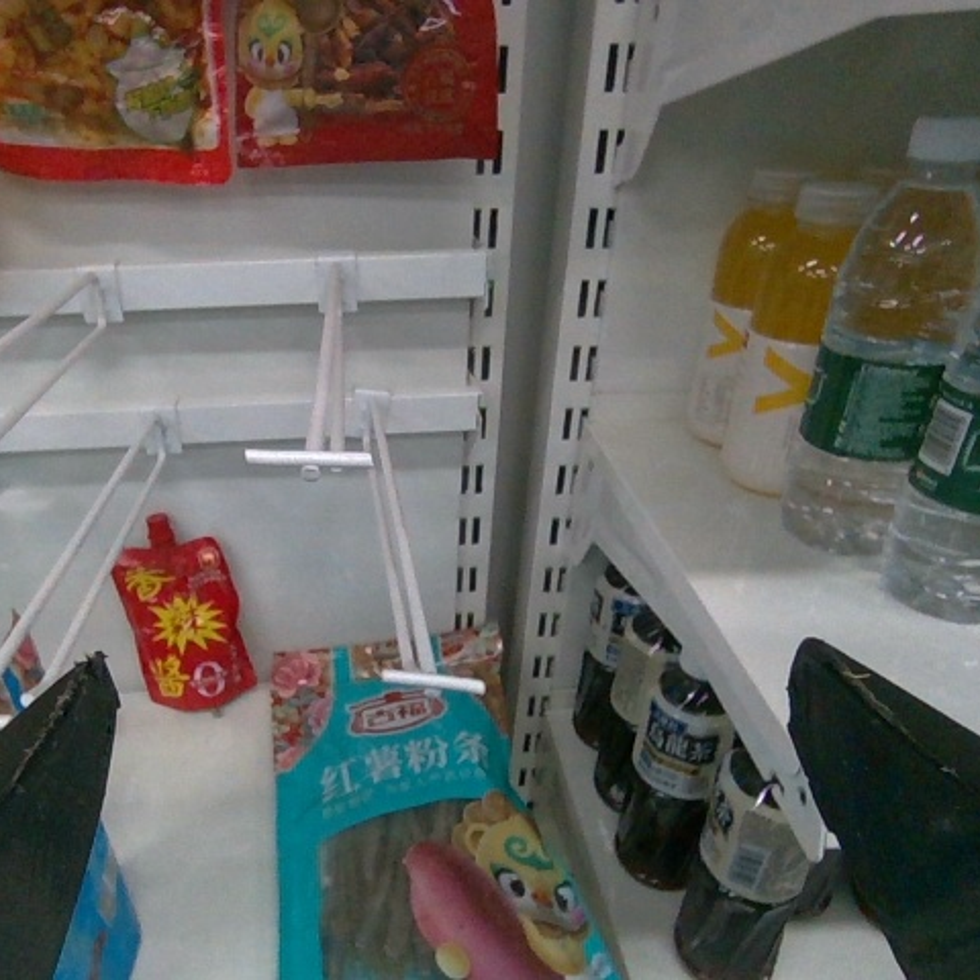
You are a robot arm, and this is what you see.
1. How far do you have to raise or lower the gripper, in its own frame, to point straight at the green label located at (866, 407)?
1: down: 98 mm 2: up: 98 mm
1
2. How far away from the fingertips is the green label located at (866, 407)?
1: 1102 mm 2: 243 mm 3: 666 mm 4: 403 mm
4
